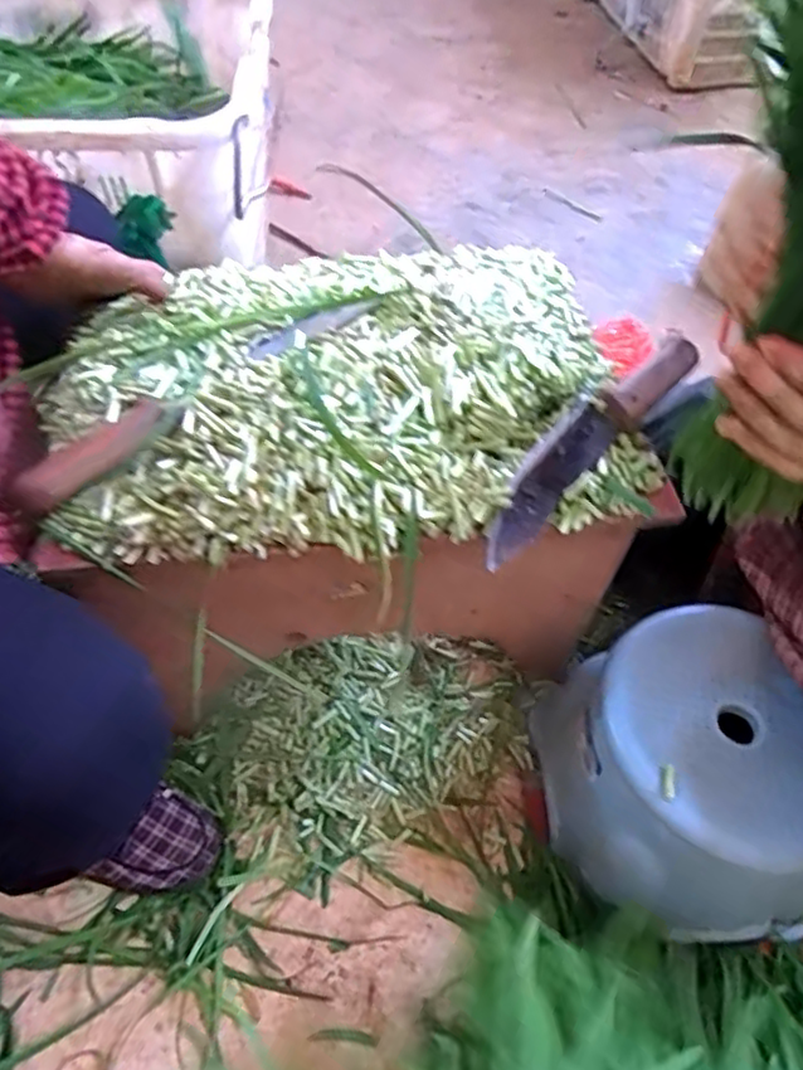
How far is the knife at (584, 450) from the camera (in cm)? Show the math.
Edges: (686, 337), (486, 550)
Physical size across the view ≈ 21.7 cm
Apparent size = √((686 - 486)² + (550 - 337)²) = 292 px
Focal length ≈ 720 px
Depth = focal length · physical size / apparent size = 720 · 21.7 / 292 = 53.5 cm
